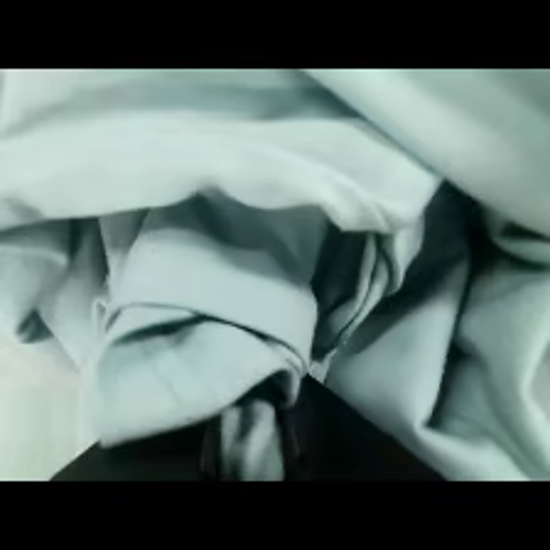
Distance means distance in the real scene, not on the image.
From the point at (15, 435) to the point at (18, 408) it is 0.009 m.
The distance between the lens and the point at (18, 408) is 0.199 m.
From where the picture was taken, the point at (15, 435) is about 0.199 m away.
